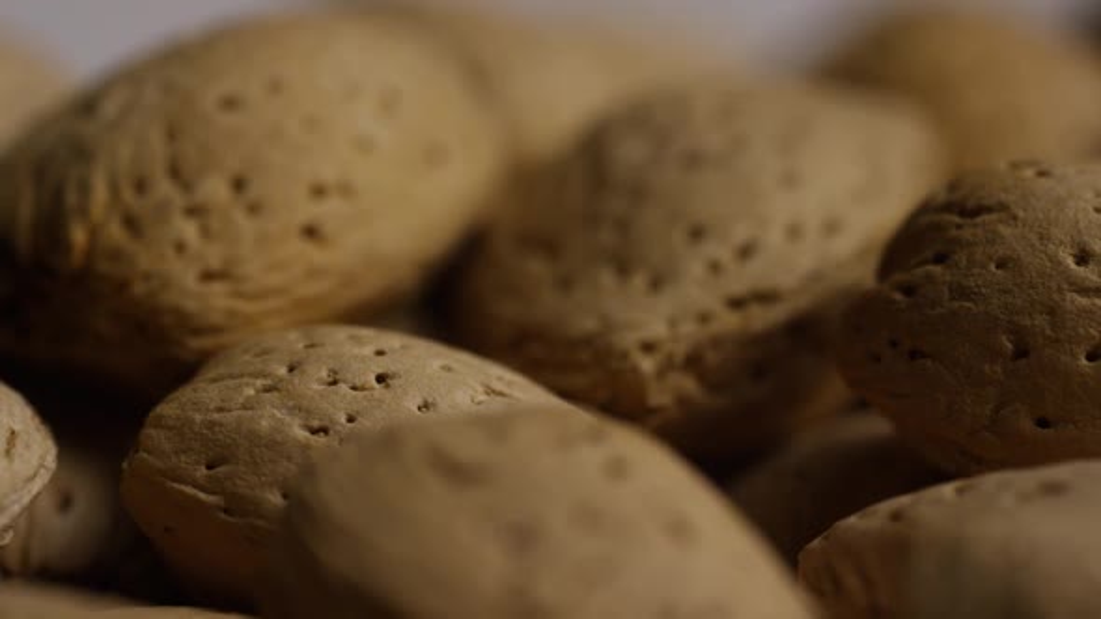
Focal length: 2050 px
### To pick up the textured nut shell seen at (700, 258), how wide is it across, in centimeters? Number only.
2.2

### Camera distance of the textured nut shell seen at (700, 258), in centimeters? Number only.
12.3

